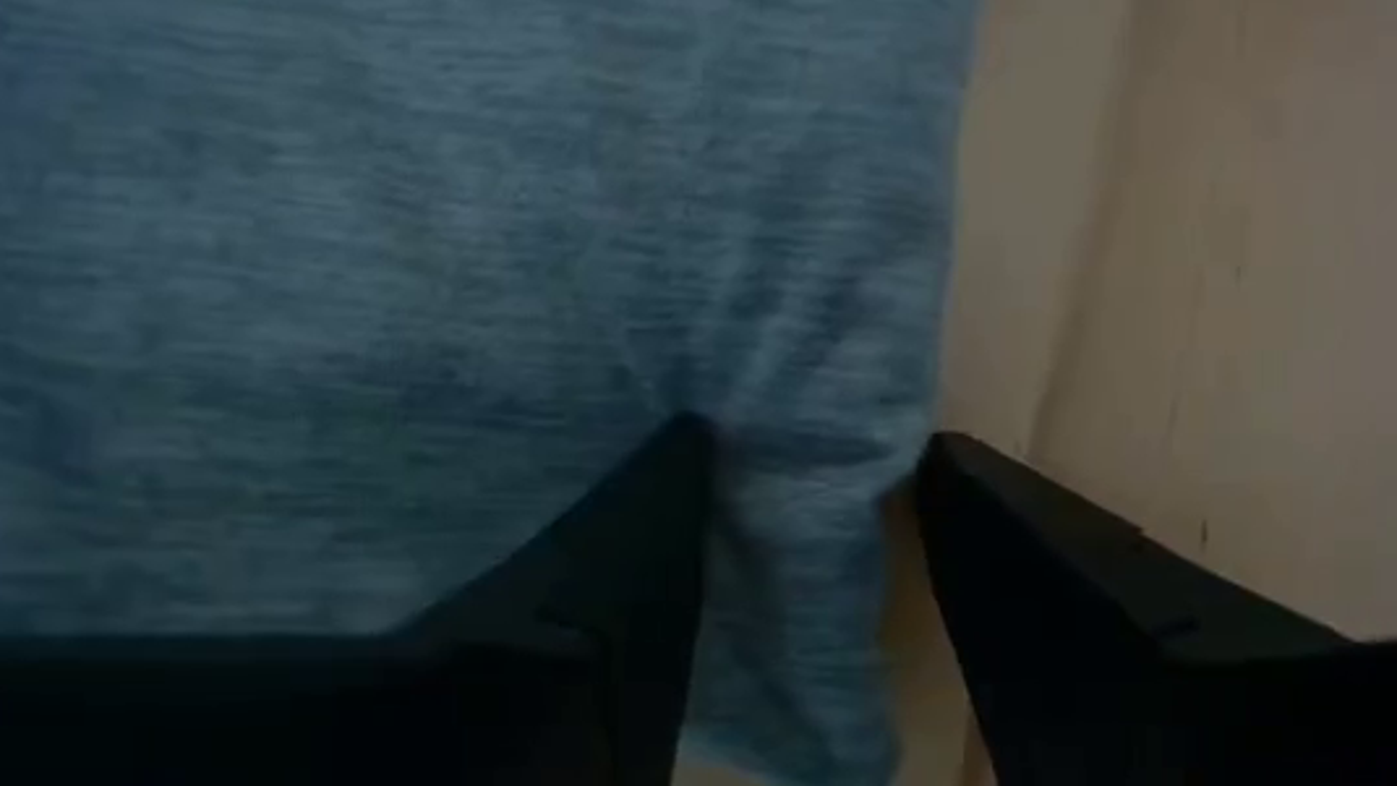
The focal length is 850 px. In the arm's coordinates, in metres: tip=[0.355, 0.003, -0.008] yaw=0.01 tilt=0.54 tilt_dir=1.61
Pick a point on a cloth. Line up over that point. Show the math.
Cloth: at (802, 500)
Where the gripper would land: (834, 474)
Gap right in the picture ≈ -0.004 m
Gap up in the picture ≈ -0.004 m
Picture right, in the arm's axes = (cos(yaw), sin(yaw)) = (cos(0.01), sin(0.01)) = (1.000, 0.010)
Picture up, in the arm's axes = (-sin(yaw), cos(yaw)) = (-0.010, 1.000)
Move = gap right * picture right + gap up * picture up = -0.004 * (1.000, 0.010) + (-0.004) * (-0.010, 1.000) = (-0.004, -0.004) m
New position = tip + move = (0.355, 0.003) + (-0.004, -0.004) = (0.351, -0.001) m
Distance to move = sqrt((-0.004)^2 + (-0.004)^2) = 0.006 m
Lined up to begin with (within 0.02 m)? 0.006 < 0.02, so yes
